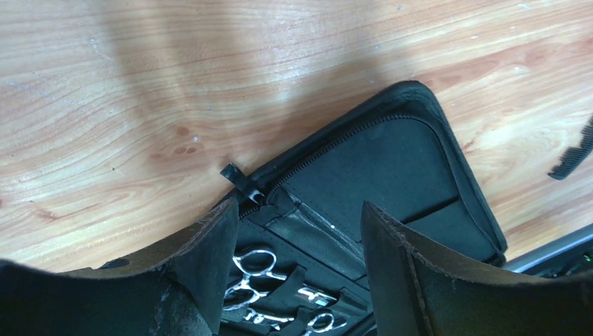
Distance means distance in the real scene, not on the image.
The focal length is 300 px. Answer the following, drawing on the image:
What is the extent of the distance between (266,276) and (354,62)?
147mm

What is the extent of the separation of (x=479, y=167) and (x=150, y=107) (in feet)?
0.781

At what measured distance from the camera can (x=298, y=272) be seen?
0.723 feet

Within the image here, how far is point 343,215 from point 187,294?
0.436 feet

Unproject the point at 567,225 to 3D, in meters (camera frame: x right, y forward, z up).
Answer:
(0.327, 0.368, -0.067)

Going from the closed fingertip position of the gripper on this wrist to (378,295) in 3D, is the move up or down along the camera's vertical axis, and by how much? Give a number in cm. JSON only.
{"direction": "down", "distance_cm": 2.8}

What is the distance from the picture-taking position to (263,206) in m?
0.173

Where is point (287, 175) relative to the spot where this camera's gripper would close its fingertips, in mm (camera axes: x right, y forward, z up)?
(-6, 14, 15)

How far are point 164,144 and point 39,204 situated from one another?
65 mm

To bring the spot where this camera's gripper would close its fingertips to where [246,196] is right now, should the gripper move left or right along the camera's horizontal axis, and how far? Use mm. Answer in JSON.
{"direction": "left", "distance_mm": 30}

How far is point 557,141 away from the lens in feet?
0.855

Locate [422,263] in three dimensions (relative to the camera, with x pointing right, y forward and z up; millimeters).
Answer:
(30, 76, -23)

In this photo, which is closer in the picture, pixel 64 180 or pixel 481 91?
pixel 64 180

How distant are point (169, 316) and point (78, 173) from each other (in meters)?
0.109

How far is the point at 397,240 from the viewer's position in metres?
0.095

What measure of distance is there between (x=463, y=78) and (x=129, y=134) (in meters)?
0.191

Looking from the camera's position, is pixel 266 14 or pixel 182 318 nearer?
pixel 182 318

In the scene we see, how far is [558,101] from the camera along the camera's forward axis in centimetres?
23.1

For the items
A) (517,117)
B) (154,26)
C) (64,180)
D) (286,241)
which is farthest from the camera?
(517,117)

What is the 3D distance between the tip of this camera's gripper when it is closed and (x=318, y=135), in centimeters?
3.9

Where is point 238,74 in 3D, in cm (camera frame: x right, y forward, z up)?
(-2.9, 14.0, 4.5)

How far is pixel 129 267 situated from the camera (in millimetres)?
69

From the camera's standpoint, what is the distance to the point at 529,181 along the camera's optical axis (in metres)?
0.281

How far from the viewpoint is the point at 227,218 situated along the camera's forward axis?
0.119 metres

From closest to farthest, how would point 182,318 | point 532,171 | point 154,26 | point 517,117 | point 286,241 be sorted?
point 182,318 < point 154,26 < point 286,241 < point 517,117 < point 532,171

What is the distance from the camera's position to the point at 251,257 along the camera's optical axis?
193 mm

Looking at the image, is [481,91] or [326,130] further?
[481,91]
